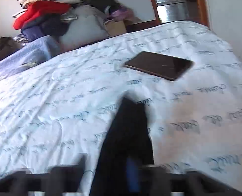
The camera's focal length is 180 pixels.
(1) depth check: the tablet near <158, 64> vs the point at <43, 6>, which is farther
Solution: the point at <43, 6>
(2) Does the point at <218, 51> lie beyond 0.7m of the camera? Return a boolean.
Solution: false
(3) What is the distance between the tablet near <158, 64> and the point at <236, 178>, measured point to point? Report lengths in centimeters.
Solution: 28.4cm
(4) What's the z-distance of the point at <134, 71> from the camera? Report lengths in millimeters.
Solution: 398mm
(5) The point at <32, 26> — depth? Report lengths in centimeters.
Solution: 171.3cm
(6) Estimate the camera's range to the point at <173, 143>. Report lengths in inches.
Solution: 8.7in
